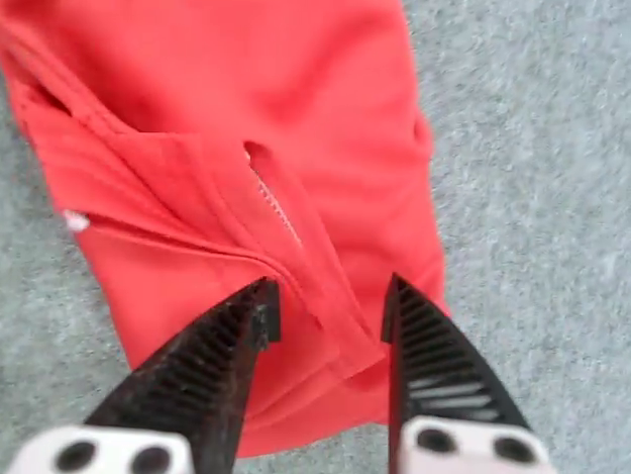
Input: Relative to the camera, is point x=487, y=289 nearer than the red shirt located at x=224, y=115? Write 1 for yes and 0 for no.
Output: 0
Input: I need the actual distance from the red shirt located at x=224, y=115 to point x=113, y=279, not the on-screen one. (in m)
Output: About 0.063 metres.
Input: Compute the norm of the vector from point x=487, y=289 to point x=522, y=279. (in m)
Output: About 0.021 metres.
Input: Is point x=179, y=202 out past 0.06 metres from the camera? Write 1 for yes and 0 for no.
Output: 1
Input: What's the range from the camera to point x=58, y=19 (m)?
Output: About 0.125 metres.
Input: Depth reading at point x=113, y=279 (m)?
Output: About 0.146 metres.
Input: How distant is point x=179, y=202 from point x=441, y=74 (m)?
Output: About 0.119 metres.
